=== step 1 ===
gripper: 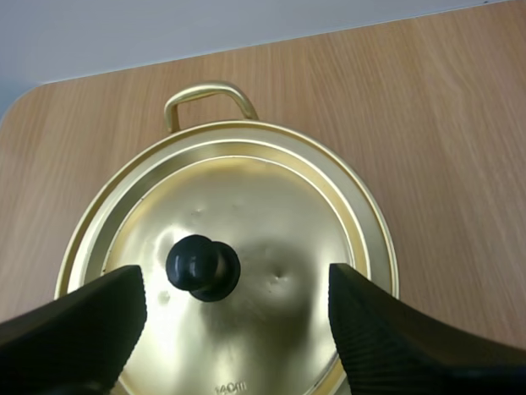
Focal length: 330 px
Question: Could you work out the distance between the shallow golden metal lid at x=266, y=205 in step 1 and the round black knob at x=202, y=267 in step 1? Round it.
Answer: About 2 in

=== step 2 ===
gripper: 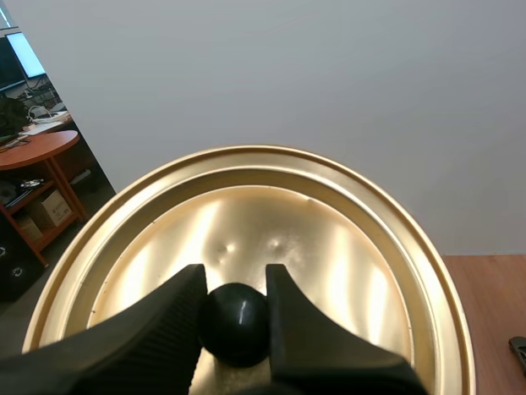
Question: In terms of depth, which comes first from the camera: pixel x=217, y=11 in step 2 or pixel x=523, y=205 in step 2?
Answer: Pixel x=217, y=11 in step 2

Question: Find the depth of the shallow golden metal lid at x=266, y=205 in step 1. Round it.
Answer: About 7 in

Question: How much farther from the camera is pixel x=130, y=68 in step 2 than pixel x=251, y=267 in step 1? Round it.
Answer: 13 in

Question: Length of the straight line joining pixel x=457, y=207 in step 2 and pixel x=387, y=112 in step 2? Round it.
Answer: About 8 in

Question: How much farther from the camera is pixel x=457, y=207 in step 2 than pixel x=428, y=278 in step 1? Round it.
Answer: 12 in

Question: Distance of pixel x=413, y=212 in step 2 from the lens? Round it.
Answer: About 21 in

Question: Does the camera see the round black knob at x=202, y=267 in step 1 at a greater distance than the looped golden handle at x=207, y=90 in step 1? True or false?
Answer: False

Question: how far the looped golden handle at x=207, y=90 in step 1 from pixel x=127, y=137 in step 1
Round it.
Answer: About 6 in

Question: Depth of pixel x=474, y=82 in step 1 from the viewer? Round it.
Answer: About 10 in

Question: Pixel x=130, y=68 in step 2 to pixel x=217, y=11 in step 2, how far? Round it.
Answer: About 6 in

